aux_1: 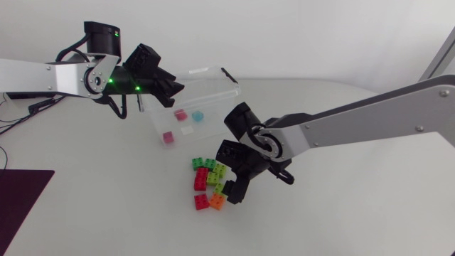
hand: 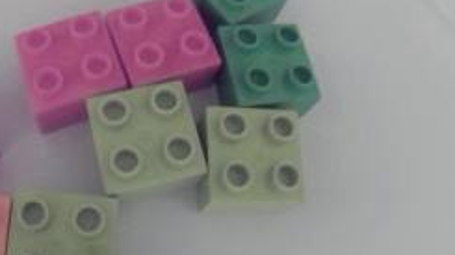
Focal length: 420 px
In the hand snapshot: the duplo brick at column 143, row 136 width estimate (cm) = 3.1
